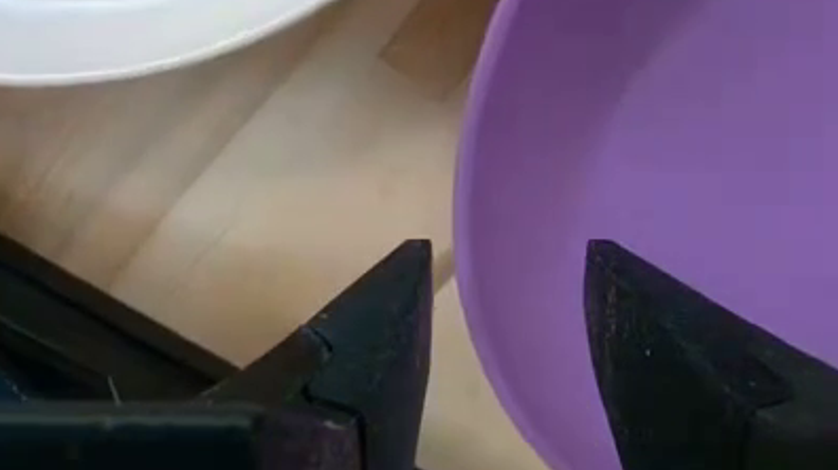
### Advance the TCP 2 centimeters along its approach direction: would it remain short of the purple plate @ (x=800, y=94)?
Yes.

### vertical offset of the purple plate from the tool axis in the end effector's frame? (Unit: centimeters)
Up: 1.9 centimeters.

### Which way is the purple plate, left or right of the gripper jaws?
Right.

